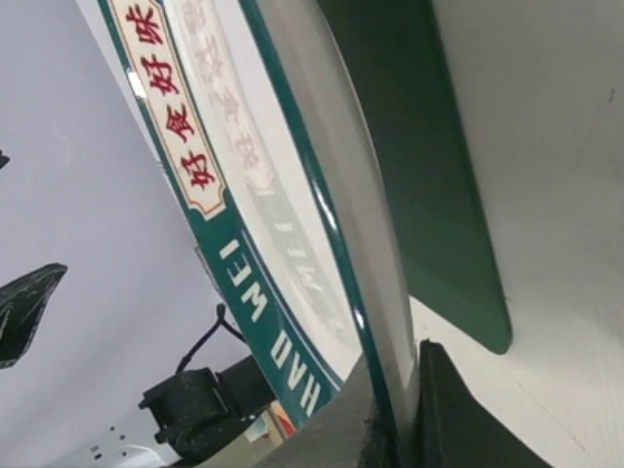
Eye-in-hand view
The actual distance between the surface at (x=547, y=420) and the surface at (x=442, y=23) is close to 11 cm.
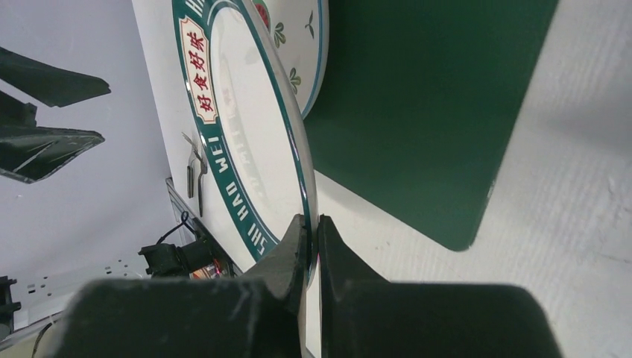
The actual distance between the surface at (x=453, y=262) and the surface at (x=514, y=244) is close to 5 cm.
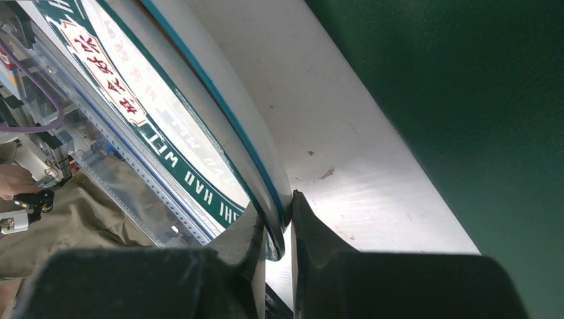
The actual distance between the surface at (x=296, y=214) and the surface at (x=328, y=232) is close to 2 cm.
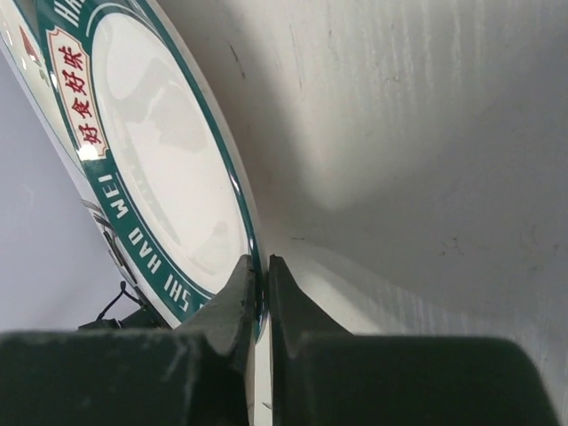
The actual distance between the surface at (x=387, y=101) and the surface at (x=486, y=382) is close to 7 cm.
